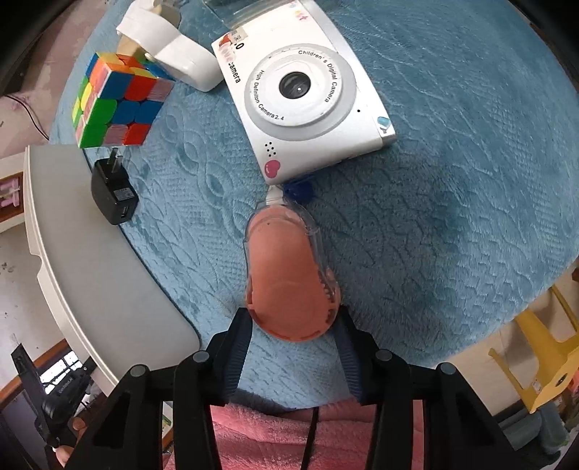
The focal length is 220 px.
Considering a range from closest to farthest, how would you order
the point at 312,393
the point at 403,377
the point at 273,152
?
1. the point at 403,377
2. the point at 273,152
3. the point at 312,393

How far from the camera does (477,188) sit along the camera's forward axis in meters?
0.074

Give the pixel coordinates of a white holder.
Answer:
[170, 54]

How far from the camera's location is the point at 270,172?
8.5cm

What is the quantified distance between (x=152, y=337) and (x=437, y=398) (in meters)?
0.171

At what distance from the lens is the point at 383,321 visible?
11.2cm

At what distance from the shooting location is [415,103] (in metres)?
0.071

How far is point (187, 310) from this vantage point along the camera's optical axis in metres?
0.162

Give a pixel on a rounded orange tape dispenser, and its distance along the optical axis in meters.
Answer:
(290, 275), 0.099 meters

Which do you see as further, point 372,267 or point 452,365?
point 372,267

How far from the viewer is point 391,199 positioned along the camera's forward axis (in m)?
0.091

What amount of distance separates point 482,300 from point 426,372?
6.3 cm

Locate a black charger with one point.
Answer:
[114, 192]

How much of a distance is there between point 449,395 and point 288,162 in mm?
104

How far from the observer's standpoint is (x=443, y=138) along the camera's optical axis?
7.3 centimetres

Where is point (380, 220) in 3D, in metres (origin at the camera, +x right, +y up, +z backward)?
(0.040, 0.016, -0.096)

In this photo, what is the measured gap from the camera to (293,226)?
9.4 centimetres

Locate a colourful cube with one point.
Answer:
(116, 105)

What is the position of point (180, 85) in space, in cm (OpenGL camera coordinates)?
(-7.3, 11.0, -9.9)

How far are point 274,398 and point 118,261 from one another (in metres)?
0.177

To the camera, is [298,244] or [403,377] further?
[298,244]
